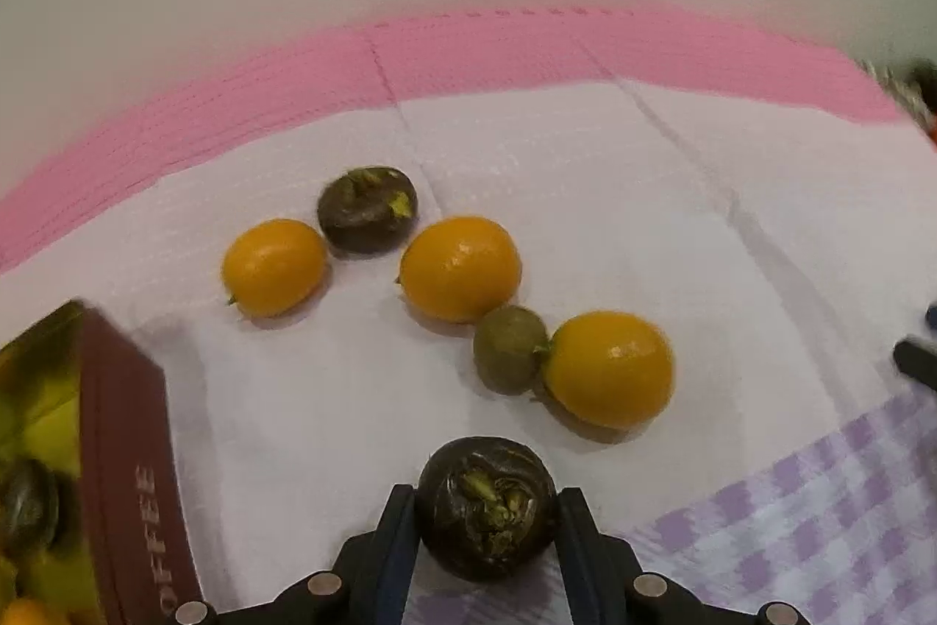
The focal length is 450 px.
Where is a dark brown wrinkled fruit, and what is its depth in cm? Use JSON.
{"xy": [487, 520], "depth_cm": 10.7}
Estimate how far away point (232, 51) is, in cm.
27.6
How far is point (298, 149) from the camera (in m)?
0.232
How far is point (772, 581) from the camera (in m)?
0.135
